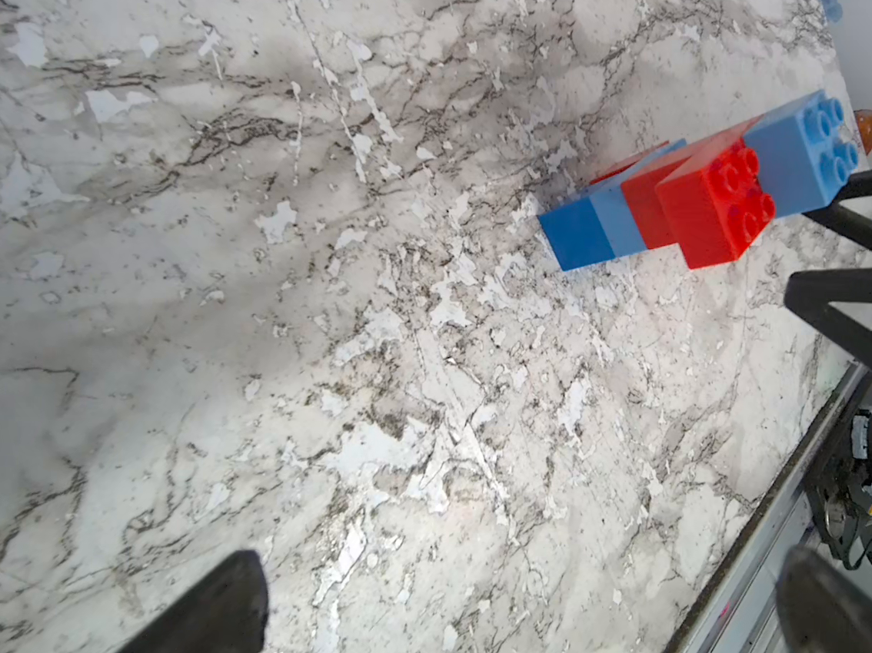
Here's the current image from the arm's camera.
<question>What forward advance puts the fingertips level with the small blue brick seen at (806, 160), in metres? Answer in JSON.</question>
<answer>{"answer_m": 0.100}</answer>
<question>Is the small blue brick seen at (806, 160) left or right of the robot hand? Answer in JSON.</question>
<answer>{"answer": "right"}</answer>
